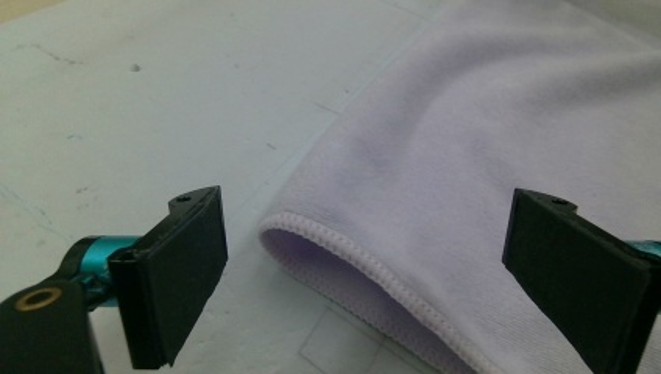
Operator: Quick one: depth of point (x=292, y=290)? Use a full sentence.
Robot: Relative to the camera, point (x=292, y=290) sits at a depth of 13.4 cm.
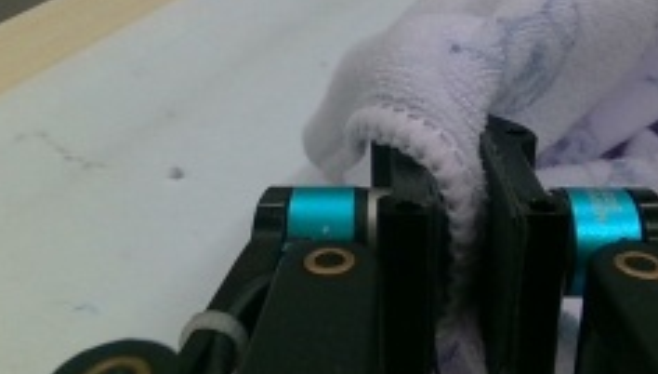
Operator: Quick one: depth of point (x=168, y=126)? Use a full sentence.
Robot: Relative to the camera, point (x=168, y=126) sits at a depth of 25.7 cm.
